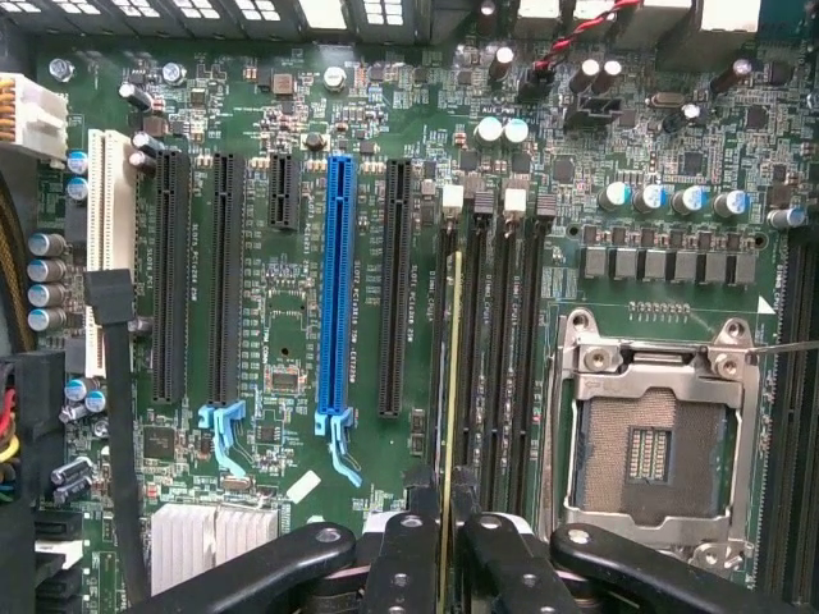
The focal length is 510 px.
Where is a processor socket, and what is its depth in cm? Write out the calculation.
Pixel: (653, 443)
Edge pixels: (550, 435), (754, 448)
Span in the image = sqrt((754 - 550)**2 + (448 - 435)**2) = 204 px
Real span ~ 7.5 cm
Depth = focal length * real span / span in the image = 510 * 7.5 / 204 = 18.8 cm
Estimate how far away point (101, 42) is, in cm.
18.2
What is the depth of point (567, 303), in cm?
18.2
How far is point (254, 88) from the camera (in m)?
0.181
